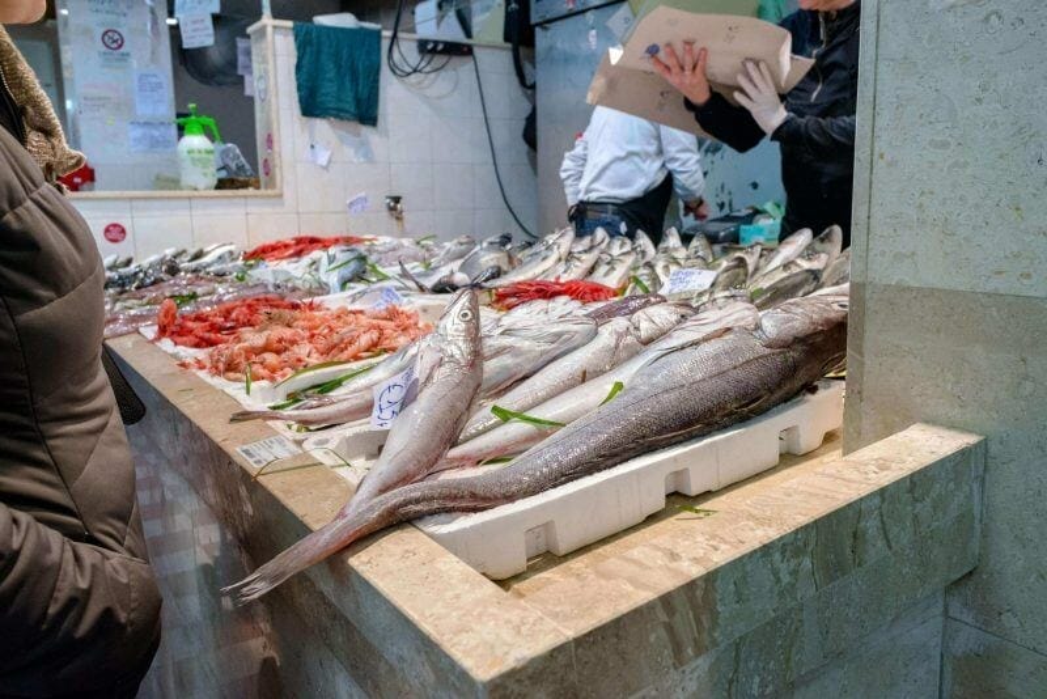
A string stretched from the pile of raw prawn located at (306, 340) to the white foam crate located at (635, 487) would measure 0.90 metres.
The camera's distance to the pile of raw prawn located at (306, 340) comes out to 2.51 metres.
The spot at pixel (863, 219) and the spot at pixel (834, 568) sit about 0.52 metres from each other.
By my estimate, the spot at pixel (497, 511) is 1.80 metres from the camera.
